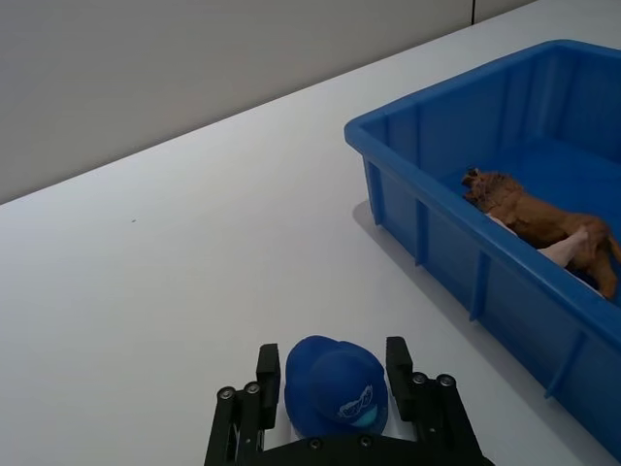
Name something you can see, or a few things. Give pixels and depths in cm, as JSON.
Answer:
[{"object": "small blue rounded toy", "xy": [335, 384], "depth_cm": 14.7}]

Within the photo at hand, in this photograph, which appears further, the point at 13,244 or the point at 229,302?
the point at 13,244

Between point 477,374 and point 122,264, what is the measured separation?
23.6cm

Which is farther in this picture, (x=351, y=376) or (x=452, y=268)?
(x=452, y=268)

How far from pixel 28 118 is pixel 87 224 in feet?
0.461

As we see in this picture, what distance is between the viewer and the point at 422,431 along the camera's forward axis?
0.440ft

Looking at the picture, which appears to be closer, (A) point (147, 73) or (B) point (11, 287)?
(B) point (11, 287)

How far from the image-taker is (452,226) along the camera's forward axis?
15.6 cm

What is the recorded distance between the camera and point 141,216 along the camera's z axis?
1.026 ft

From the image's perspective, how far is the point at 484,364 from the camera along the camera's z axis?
177 mm

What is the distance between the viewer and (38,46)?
0.339 meters

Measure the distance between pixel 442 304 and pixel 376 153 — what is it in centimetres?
8.8

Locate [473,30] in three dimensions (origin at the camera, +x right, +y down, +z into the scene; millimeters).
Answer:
(217, -266, 512)

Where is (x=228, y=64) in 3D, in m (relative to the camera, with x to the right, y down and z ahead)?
(-0.092, -0.180, 0.421)

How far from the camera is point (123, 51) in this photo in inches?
14.55

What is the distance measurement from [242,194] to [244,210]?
21mm

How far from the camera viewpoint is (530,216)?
0.198m

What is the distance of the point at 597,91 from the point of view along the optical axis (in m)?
0.244
